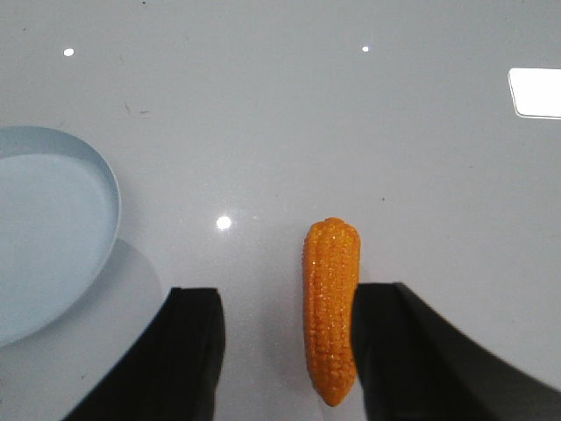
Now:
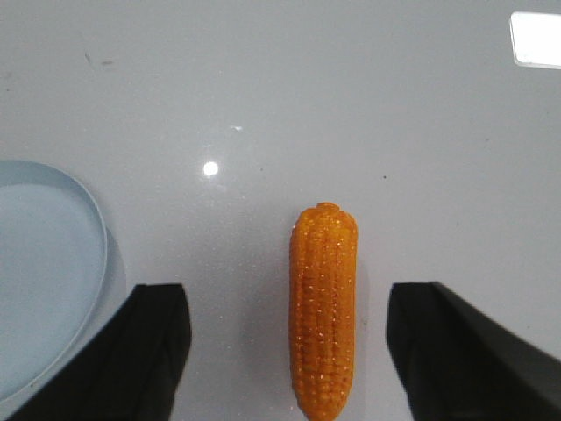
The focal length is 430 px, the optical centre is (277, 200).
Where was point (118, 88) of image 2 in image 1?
[154, 131]
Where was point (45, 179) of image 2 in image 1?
[93, 205]
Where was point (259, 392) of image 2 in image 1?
[279, 380]
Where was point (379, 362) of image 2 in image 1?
hidden
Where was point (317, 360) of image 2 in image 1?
[328, 343]
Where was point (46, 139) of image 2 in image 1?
[94, 174]
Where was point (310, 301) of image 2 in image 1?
[321, 295]
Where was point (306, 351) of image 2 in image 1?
[318, 336]
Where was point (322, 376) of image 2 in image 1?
[332, 356]
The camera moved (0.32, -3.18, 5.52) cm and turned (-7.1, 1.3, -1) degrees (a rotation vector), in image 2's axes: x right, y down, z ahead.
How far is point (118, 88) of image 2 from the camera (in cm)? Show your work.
Same point in image 1: (154, 131)
Lens distortion: small
Without the rotation = (154, 131) rotated by (7.1, -1.3, 1) degrees = (141, 72)
Shift in x = 141 - 118 = 23 px
Pixels from centre = 141 - 277 = -136 px
Depth = (focal length * move right - pixels from centre * move ahead) / shift = (430 * 0.32 - (-136) * 5.52) / 23 = (137.6 - (-750.72)) / 23 = 888.32 / 23 = 38.6 cm
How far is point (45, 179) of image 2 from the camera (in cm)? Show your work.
Same point in image 1: (93, 205)
Lens distortion: small
Without the rotation = (93, 205) rotated by (7.1, -1.3, 1) degrees = (80, 148)
Shift in x = 80 - 45 = 35 px
Pixels from centre = 80 - 277 = -197 px
Depth = (focal length * move right - pixels from centre * move ahead) / shift = (430 * 0.32 - (-197) * 5.52) / 35 = (137.6 - (-1087.44)) / 35 = 1225.04 / 35 = 35.0 cm
